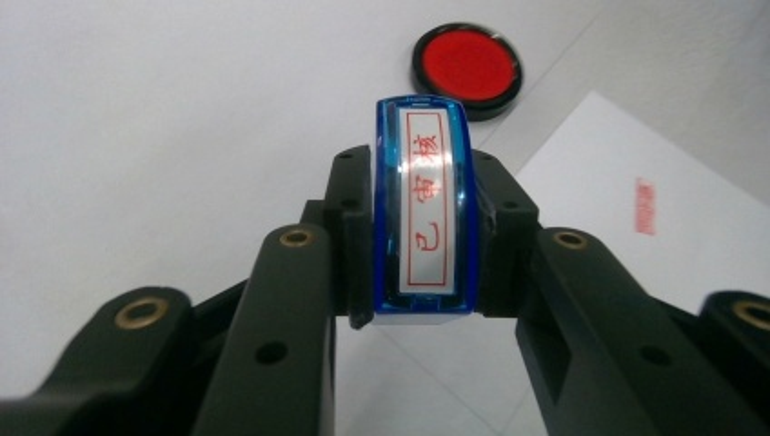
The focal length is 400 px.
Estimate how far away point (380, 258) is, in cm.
9.6
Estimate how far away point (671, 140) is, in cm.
24.3
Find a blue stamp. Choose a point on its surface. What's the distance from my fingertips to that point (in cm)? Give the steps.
Where the fingertips would meet: at (402, 201), depth ≈ 10.8 cm
Blue stamp: at (422, 209), depth ≈ 9.7 cm
Forward = object depth - fingertip depth = 9.7 - 10.8 = -1.1 cm
Right of the fingertips ≈ 0.4 cm
Down from the fingertips ≈ 0.3 cm
Distance = sqrt(forward^2 + right^2 + down^2) = sqrt((-1.1)^2 + 0.4^2 + 0.3^2) = 1.2 cm
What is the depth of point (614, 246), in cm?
21.1
